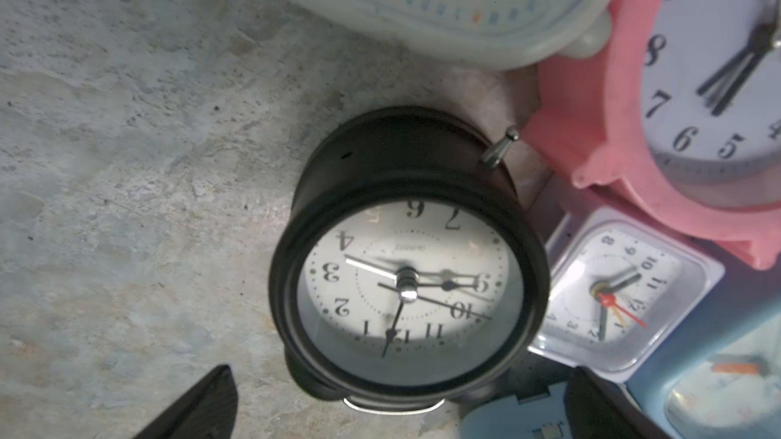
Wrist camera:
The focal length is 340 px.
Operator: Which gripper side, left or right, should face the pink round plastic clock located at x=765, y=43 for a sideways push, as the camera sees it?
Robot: Right
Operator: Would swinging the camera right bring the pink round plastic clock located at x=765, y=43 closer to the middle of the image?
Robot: Yes
